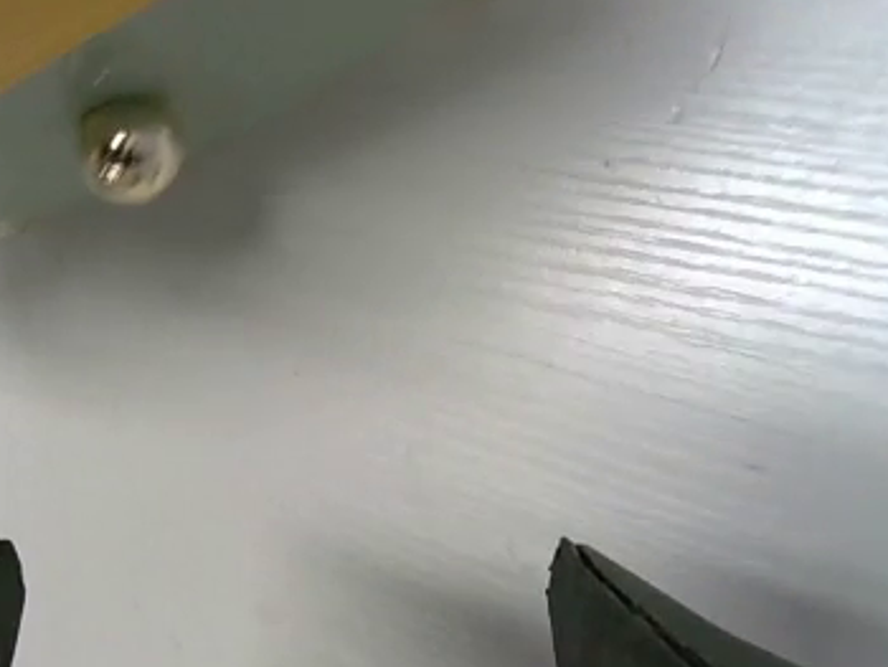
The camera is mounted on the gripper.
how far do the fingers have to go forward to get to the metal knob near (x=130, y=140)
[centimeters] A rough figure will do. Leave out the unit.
10

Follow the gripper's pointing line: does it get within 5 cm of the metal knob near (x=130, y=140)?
yes

